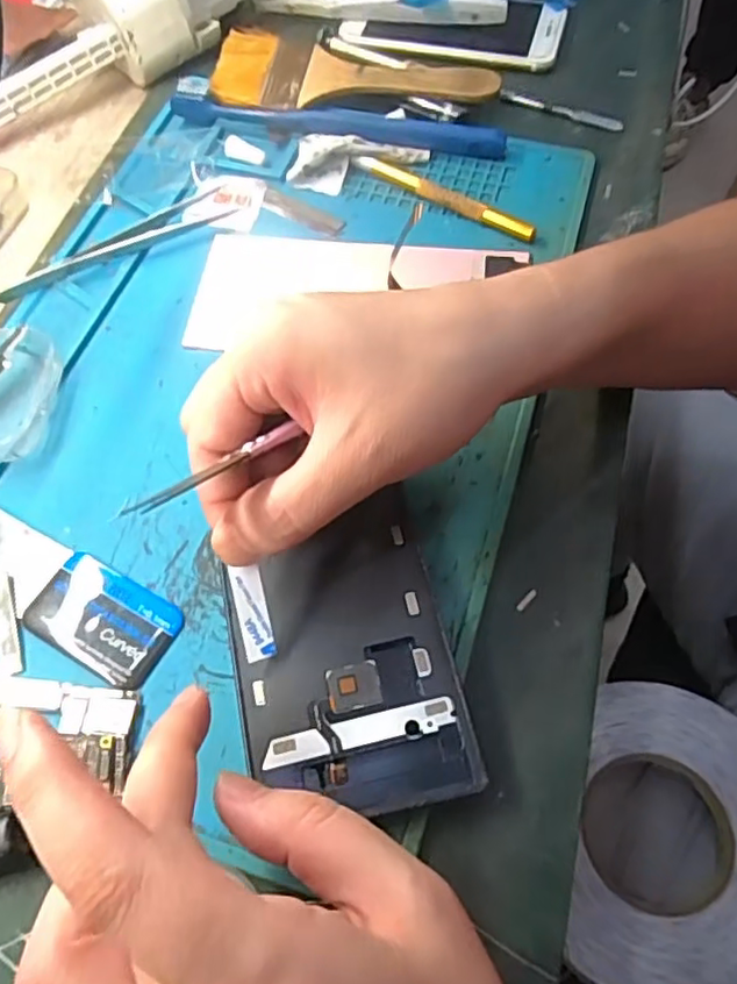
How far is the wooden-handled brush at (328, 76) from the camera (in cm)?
40.5
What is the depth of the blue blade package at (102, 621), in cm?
26.1
